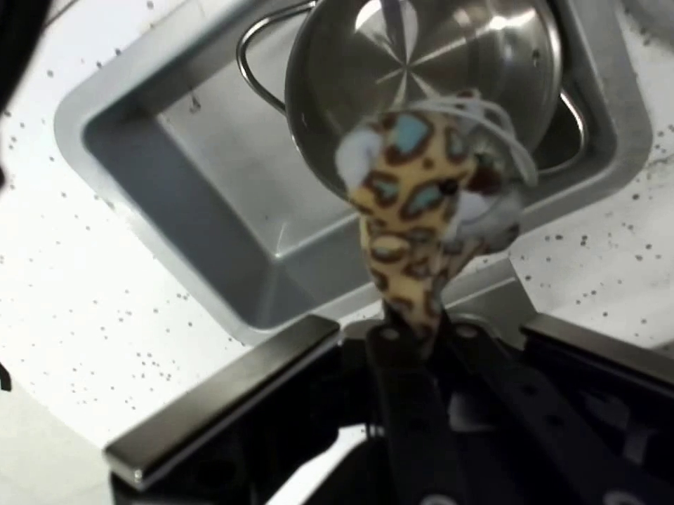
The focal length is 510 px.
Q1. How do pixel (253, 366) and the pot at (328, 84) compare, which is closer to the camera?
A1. That would be pixel (253, 366).

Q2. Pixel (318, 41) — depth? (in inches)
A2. 9.2 inches.

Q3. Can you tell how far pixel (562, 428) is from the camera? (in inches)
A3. The depth is 3.6 inches.

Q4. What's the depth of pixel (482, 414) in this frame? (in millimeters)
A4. The depth is 114 millimeters.

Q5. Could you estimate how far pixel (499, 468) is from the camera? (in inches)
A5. Its depth is about 3.5 inches.

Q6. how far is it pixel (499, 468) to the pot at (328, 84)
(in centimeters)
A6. roughly 19.8 centimeters

